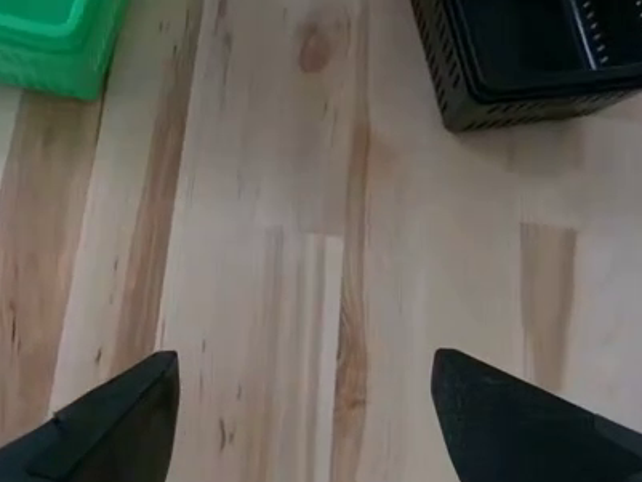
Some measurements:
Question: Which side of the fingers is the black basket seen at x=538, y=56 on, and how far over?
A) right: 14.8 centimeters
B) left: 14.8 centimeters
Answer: A)

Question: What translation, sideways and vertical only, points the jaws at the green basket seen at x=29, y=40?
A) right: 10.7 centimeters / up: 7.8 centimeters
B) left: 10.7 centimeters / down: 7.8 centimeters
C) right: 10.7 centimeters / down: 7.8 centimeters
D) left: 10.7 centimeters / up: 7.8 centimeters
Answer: D)

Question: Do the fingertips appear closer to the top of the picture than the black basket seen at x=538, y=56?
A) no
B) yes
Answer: A)

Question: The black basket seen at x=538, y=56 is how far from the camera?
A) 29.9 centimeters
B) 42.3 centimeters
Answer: A)

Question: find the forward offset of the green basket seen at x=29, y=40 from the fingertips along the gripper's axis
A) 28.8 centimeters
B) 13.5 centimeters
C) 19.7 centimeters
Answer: B)

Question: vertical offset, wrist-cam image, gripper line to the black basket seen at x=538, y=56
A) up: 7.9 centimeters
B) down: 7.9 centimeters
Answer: A)

